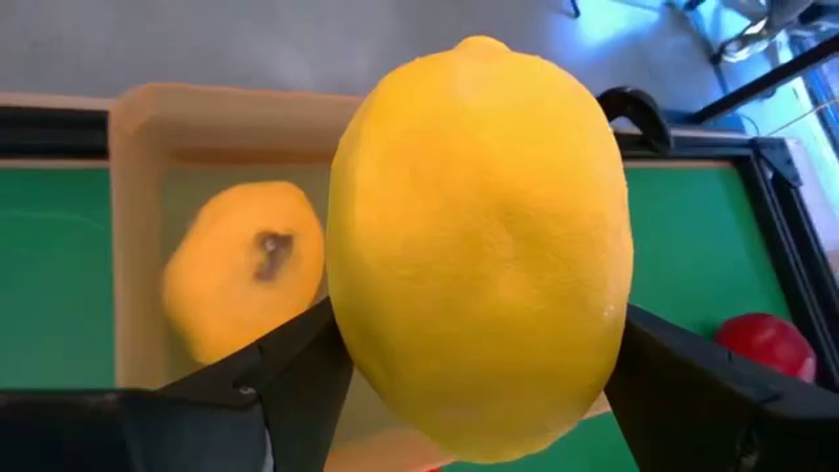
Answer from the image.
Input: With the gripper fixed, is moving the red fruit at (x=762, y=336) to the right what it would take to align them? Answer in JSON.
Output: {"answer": false}
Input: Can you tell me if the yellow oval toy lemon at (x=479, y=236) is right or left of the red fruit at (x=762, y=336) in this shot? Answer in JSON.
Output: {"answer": "left"}
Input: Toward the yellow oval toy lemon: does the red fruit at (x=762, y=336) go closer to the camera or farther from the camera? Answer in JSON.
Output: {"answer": "closer"}
